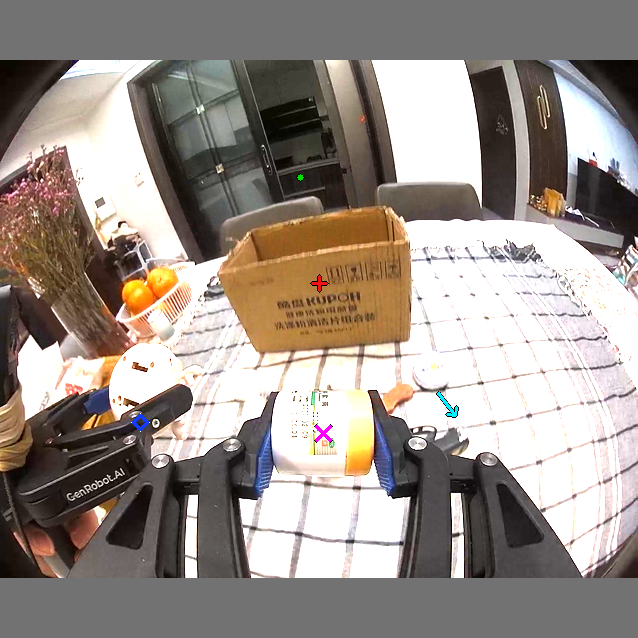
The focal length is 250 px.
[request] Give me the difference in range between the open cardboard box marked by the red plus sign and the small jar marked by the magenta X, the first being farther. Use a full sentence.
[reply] Relative to the small jar marked by the magenta X, the open cardboard box marked by the red plus sign is further back by 183 millimetres.
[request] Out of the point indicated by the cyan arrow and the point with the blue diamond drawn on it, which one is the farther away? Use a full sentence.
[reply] Of the point indicated by the cyan arrow and the point with the blue diamond drawn on it, the one farther from the camera is the point indicated by the cyan arrow.
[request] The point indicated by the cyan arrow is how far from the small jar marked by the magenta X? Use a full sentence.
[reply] Going straight from the small jar marked by the magenta X to the point indicated by the cyan arrow covers 222 millimetres.
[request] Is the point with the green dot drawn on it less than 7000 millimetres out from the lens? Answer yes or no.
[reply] Yes.
